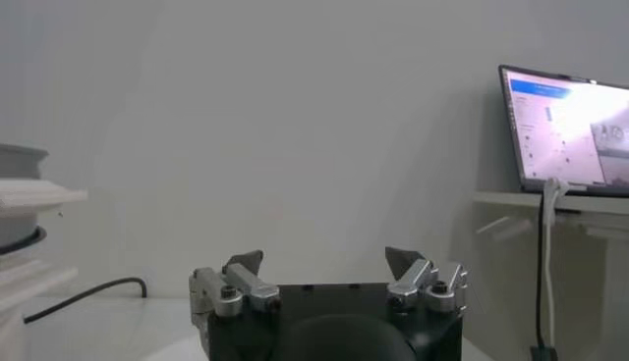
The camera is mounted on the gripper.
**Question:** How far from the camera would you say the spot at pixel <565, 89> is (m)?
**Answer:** 0.618 meters

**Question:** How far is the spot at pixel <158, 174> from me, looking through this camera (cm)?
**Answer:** 52.7 centimeters

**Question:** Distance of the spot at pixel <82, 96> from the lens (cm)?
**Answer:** 50.5 centimeters

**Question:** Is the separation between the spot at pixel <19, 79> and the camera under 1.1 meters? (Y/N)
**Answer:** Y

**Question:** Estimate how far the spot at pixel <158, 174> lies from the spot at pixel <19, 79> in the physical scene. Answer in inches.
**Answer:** 9.7 inches

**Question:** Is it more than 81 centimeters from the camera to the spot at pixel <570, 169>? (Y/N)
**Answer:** N

